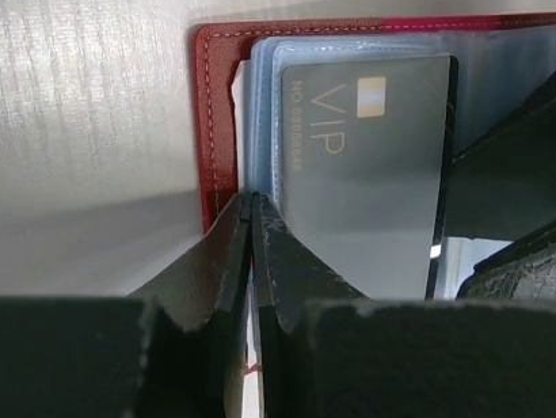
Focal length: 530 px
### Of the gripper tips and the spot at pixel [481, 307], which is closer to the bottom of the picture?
The spot at pixel [481, 307].

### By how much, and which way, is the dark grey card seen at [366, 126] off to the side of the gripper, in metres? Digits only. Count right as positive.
0.03

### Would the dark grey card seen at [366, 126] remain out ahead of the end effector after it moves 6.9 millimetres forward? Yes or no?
Yes.

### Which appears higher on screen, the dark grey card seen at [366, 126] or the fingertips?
The dark grey card seen at [366, 126].

